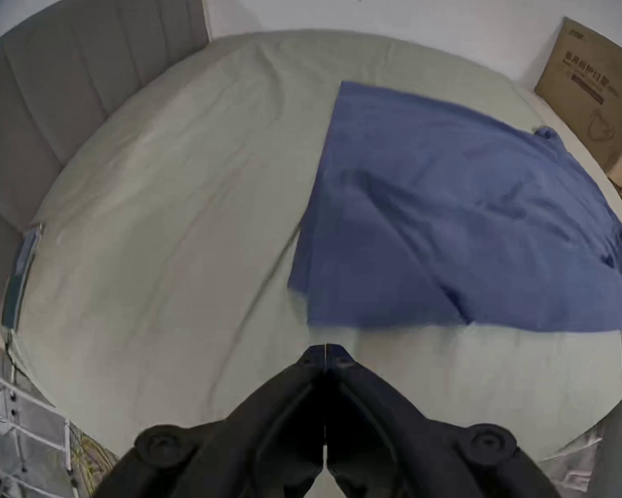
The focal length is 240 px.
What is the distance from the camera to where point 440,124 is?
0.944 ft

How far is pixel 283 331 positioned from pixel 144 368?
0.116 meters

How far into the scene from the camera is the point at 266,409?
0.202ft

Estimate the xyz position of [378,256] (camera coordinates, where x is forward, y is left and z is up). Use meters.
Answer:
(0.184, -0.054, -0.006)

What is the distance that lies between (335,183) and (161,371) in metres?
0.221

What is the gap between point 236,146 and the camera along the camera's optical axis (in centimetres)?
25.3

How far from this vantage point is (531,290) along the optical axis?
6.45 inches

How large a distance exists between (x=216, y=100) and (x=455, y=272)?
410mm

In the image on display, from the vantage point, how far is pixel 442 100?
33.7 cm

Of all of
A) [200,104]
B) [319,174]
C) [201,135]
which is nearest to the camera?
[319,174]

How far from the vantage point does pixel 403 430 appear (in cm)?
4.9

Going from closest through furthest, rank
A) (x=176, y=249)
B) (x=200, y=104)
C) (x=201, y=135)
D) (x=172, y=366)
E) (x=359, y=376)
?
(x=359, y=376) < (x=172, y=366) < (x=176, y=249) < (x=201, y=135) < (x=200, y=104)

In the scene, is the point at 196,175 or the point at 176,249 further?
the point at 196,175

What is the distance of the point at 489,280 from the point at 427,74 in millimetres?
514

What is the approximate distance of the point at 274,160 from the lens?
0.239 metres

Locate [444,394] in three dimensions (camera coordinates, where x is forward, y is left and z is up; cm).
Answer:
(13.1, -9.4, -10.5)

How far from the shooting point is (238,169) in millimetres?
233

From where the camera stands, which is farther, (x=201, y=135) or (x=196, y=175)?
(x=201, y=135)

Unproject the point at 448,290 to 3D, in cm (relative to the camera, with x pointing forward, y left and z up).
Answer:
(17.2, -11.3, -3.5)

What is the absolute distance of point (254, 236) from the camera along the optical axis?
19.3 centimetres

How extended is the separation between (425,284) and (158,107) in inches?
19.84

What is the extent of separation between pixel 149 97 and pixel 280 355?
0.570m

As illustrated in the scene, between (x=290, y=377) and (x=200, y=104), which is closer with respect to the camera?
(x=290, y=377)
